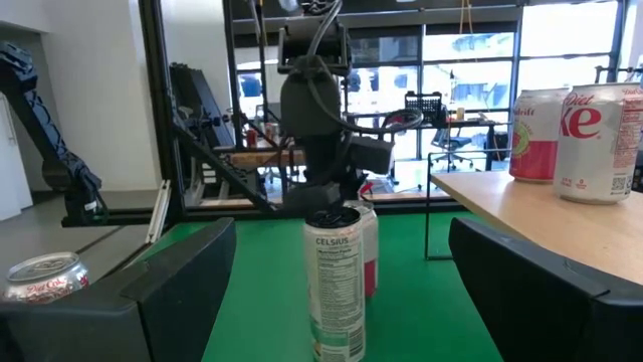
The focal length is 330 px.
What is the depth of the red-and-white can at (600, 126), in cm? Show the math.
Real size ≈ 12.3 cm
Edges: (593, 203), (605, 84)
Size in pixels = √((605 − 593)² + (203 − 84)²) = 120 px
Distance = focal length × real size ÷ size in pixels = 330 × 12.3 ÷ 120 = 33.8 cm
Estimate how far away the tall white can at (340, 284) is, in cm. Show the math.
Real size ≈ 4.8 cm
Edges: (309, 286), (363, 283)
Size in pixels = √((363 − 309)² + (286 − 283)²) = 54 px
Distance = focal length × real size ÷ size in pixels = 330 × 4.8 ÷ 54 = 29.3 cm
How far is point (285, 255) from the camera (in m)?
0.64
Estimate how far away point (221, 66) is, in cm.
391.6
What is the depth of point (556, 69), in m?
4.15
